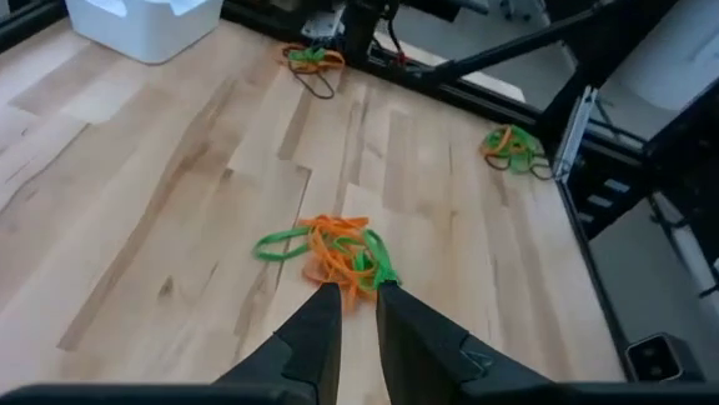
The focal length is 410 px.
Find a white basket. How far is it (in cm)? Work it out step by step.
Position in the image: (149, 29)
Edges: (76, 31), (207, 31)
Span in pixels = 207 - 76 = 131 px
Real span ≈ 16.3 cm
Distance from the camera = focal length × real span / span in pixels = 410 × 16.3 / 131 = 51.0 cm
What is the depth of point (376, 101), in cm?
60.9
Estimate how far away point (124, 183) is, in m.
0.374
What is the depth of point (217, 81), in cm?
52.1
